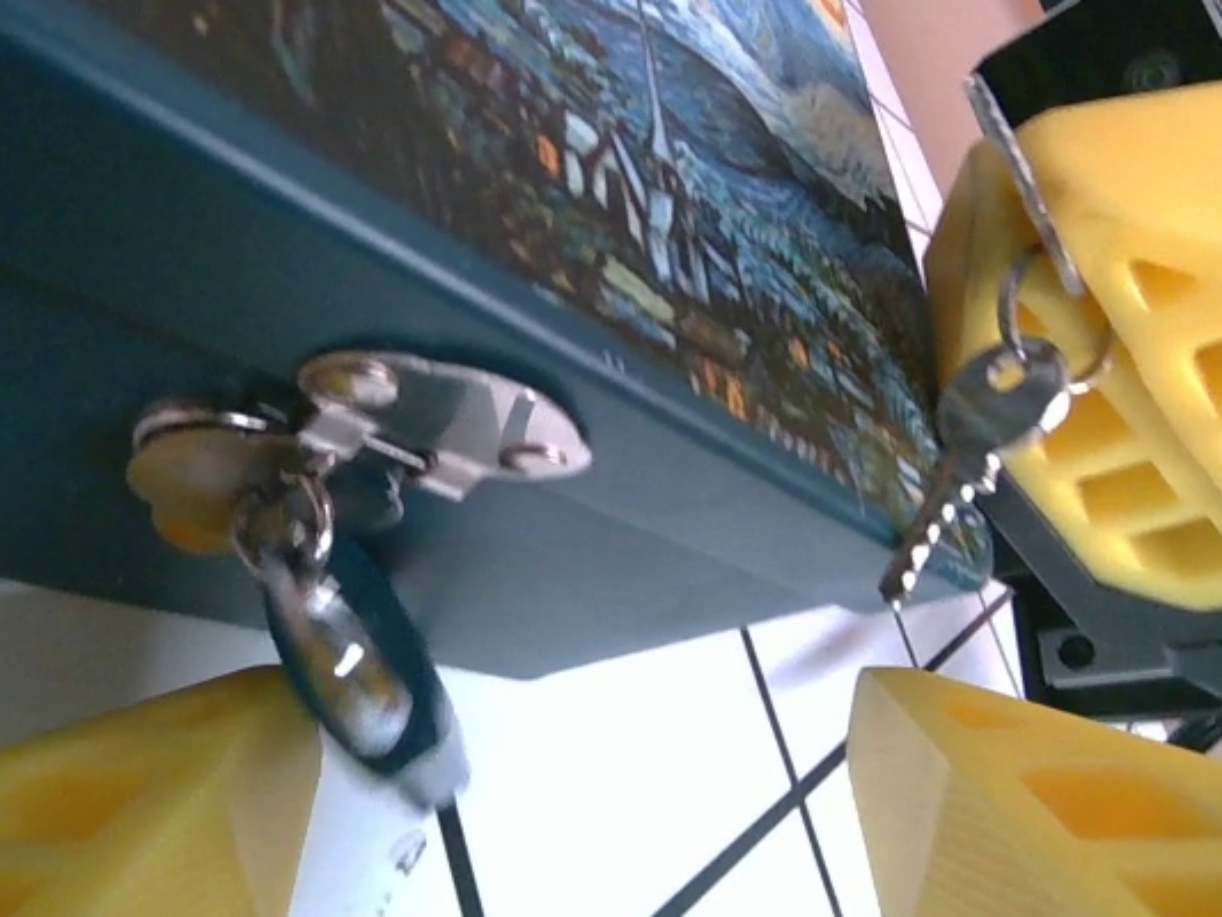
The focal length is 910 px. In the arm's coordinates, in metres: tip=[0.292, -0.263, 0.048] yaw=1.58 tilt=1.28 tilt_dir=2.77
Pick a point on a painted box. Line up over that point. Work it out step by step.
Painted box: pixel (597, 145)
Where the gripper would land: (335, 769)
Gap right in the picture ≈ -0.040 m (as if seen from straight overhead; perspective puts the point's pixel right of the landing spot)
Gap up in the picture ≈ 0.026 m
Picture right, in the arm's axes = (cos(yaw), sin(yaw)) = (cos(1.58), sin(1.58)) = (-0.009, 1.000)
Picture up, in the arm's axes = (-sin(yaw), cos(yaw)) = (-1.000, -0.009)
Move = gap right · picture right + gap up · picture up = -0.040 · (-0.009, 1.000) + 0.026 · (-1.000, -0.009) = (-0.026, -0.040) m
Goal = tip + move = (0.292, -0.263) + (-0.026, -0.040) = (0.266, -0.303) m
Length of the move = √((-0.026)² + (-0.040)²) = 0.048 m
Lined up already (within 0.02 m)? 0.048 ≥ 0.02, so no
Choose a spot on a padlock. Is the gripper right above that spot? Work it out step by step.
Padlock: pixel (193, 480)
Where the gripper would land: (335, 769)
Gap right in the picture ≈ -0.047 m
Gap up in the picture ≈ 0.006 m
Picture right, in the arm's axes = (cos(yaw), sin(yaw)) = (cos(1.58), sin(1.58)) = (-0.009, 1.000)
Picture up, in the arm's axes = (-sin(yaw), cos(yaw)) = (-1.000, -0.009)
Move = gap right · picture right + gap up · picture up = -0.047 · (-0.009, 1.000) + 0.006 · (-1.000, -0.009) = (-0.006, -0.047) m
Goal = tip + move = (0.292, -0.263) + (-0.006, -0.047) = (0.286, -0.310) m
Length of the move = √((-0.006)² + (-0.047)²) = 0.047 m
Lined up (within 0.02 m)? 0.047 ≥ 0.02, so no
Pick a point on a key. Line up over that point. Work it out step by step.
Key: pixel (959, 461)
Where the gripper would land: (335, 769)
Gap right in the picture ≈ 0.017 m
Gap up in the picture ≈ 0.023 m
Picture right, in the arm's axes = (cos(yaw), sin(yaw)) = (cos(1.58), sin(1.58)) = (-0.009, 1.000)
Picture up, in the arm's axes = (-sin(yaw), cos(yaw)) = (-1.000, -0.009)
Move = gap right · picture right + gap up · picture up = 0.017 · (-0.009, 1.000) + 0.023 · (-1.000, -0.009) = (-0.023, 0.017) m
Goal = tip + move = (0.292, -0.263) + (-0.023, 0.017) = (0.269, -0.246) m
Length of the move = √((-0.023)² + 0.017²) = 0.029 m
Lined up already (within 0.02 m)? 0.029 ≥ 0.02, so no
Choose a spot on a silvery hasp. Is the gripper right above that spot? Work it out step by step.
Silvery hasp: pixel (441, 425)
Where the gripper would land: (335, 769)
Gap right in the picture ≈ -0.041 m (as if seen from straight overhead; perspective puts the point's pixel right of the landing spot)
Gap up in the picture ≈ 0.005 m
Picture right, in the arm's axes = (cos(yaw), sin(yaw)) = (cos(1.58), sin(1.58)) = (-0.009, 1.000)
Picture up, in the arm's axes = (-sin(yaw), cos(yaw)) = (-1.000, -0.009)
Move = gap right · picture right + gap up · picture up = -0.041 · (-0.009, 1.000) + 0.005 · (-1.000, -0.009) = (-0.005, -0.041) m
Goal = tip + move = (0.292, -0.263) + (-0.005, -0.041) = (0.287, -0.304) m
Length of the move = √((-0.005)² + (-0.041)²) = 0.041 m
Lined up (within 0.02 m)? 0.041 ≥ 0.02, so no
